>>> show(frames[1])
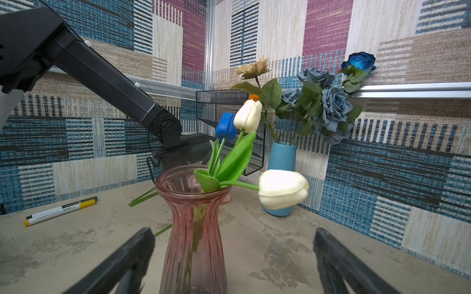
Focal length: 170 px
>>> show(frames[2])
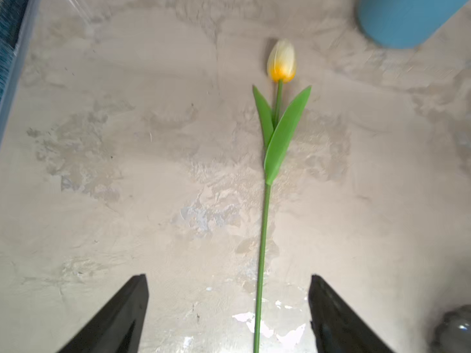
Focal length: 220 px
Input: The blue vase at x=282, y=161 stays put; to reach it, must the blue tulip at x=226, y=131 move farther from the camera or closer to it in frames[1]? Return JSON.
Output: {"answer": "farther"}
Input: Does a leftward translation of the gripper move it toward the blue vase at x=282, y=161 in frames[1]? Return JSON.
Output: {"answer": false}
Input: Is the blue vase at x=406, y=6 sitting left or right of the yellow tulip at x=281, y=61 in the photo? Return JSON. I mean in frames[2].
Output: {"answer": "right"}
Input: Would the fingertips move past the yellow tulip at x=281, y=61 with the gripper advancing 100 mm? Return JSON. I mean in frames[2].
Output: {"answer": false}
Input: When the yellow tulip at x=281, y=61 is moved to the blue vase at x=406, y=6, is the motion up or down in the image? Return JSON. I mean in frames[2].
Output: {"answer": "up"}
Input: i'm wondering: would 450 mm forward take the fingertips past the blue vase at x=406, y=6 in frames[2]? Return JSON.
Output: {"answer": true}
